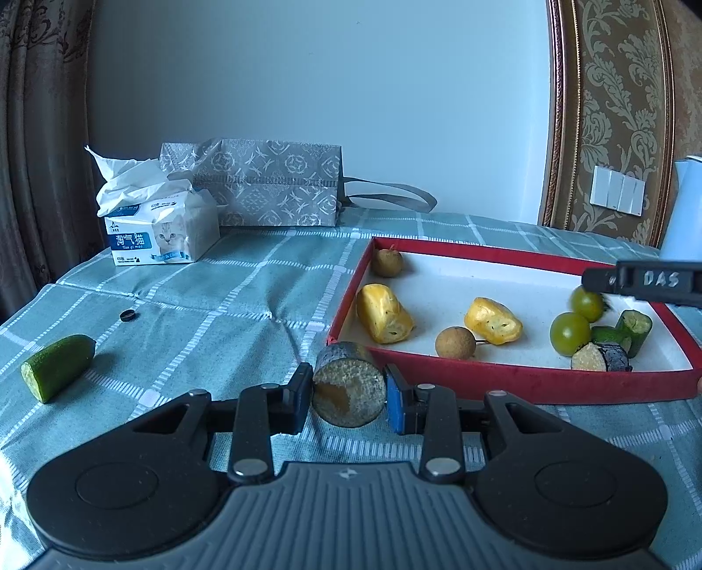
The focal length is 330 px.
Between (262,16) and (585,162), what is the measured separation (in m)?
0.807

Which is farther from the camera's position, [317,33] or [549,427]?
[317,33]

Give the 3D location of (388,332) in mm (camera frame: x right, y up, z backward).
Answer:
(28, -27, -225)

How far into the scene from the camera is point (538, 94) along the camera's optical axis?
53.2 cm

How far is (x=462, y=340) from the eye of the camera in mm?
198

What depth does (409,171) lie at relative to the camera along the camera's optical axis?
2.263 ft

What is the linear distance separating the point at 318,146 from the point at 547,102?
19.83 inches

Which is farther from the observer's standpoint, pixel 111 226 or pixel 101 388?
pixel 111 226

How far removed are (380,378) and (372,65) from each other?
0.705 metres

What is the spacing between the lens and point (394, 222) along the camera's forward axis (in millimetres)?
503

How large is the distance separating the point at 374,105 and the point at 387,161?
131 millimetres

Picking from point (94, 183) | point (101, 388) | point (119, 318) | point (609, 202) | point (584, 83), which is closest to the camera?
point (101, 388)

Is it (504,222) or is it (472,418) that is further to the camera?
(504,222)

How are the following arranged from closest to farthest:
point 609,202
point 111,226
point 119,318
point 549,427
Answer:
point 549,427 → point 119,318 → point 111,226 → point 609,202

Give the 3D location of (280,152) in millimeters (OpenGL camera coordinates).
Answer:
(-94, 196, -423)

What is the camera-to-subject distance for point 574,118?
49.0 cm

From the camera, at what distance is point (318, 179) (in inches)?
17.57

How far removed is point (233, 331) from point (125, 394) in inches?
3.88

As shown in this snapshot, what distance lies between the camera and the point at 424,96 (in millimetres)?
607

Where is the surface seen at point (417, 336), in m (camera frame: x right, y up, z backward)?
(0.052, -0.033, -0.240)

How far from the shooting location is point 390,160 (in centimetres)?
68.5

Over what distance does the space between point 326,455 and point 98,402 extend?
0.522ft

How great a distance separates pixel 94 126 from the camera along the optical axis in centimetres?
69.2
